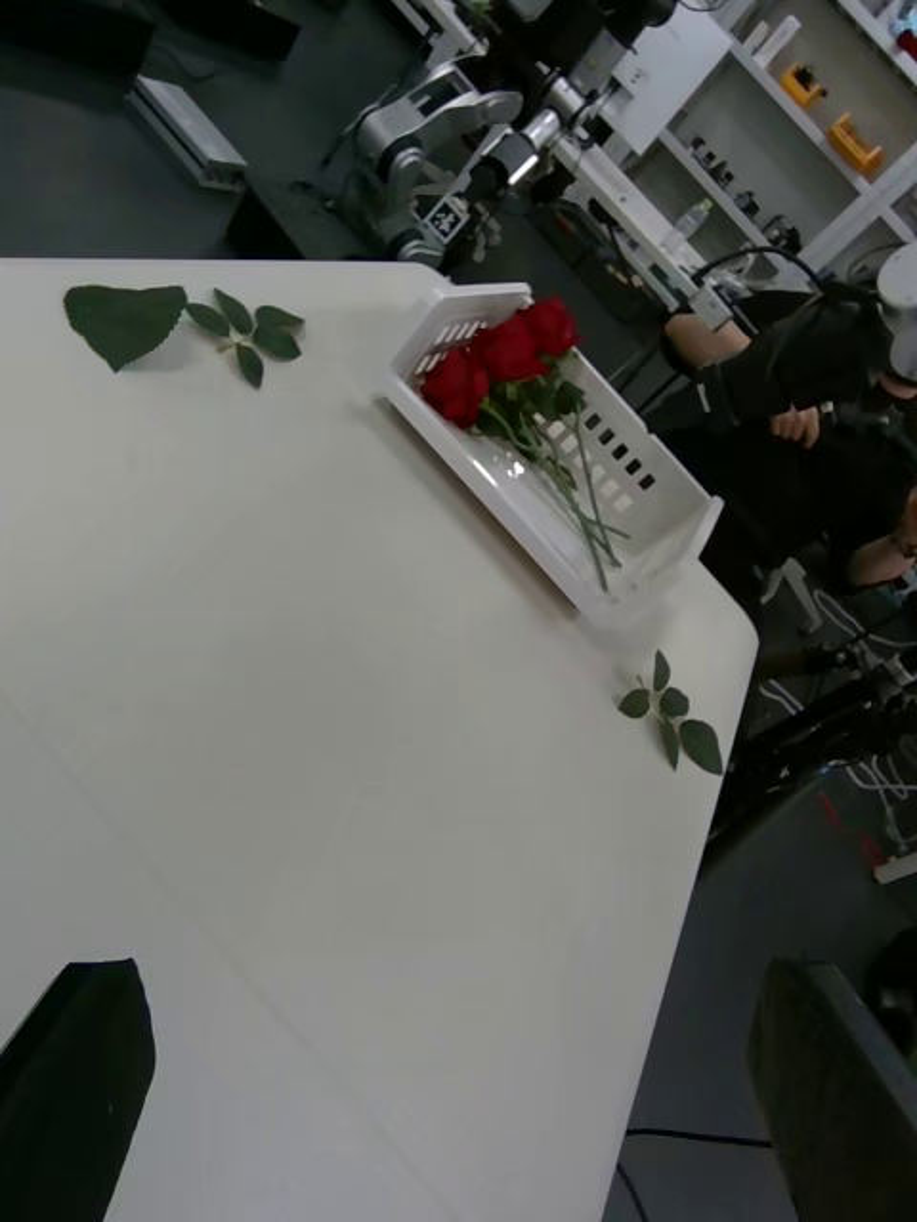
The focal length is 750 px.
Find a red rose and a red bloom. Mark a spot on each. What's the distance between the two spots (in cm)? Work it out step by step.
Red rose: at (457, 388), depth: about 76.5 cm
Red bloom: at (511, 350), depth: about 78.7 cm
Gap across the image: about 7.3 cm
Depth gap = 78.7 - 76.5 = 2.2 cm
Distance = sqrt(gap across the image^2 + depth gap^2) = sqrt(7.3^2 + 2.2^2) = 7.6 cm
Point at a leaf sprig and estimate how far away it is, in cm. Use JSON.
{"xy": [669, 711], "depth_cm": 76.2}
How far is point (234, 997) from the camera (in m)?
0.357
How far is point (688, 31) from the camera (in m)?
2.446
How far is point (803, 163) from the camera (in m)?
4.655
